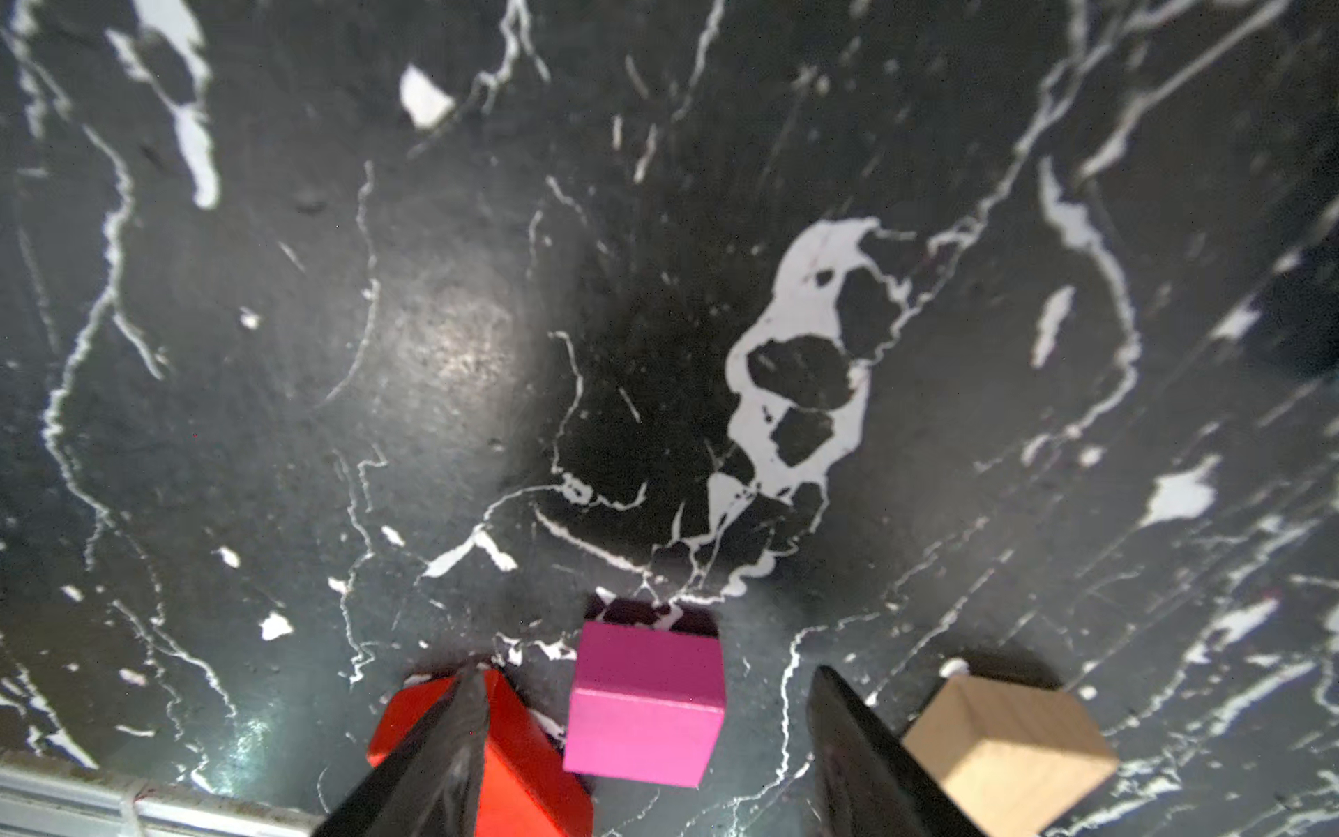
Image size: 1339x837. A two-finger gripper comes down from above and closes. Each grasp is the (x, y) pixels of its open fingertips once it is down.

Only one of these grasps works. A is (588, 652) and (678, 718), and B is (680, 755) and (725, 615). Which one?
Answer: B

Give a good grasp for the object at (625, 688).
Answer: [[524, 668], [757, 703]]

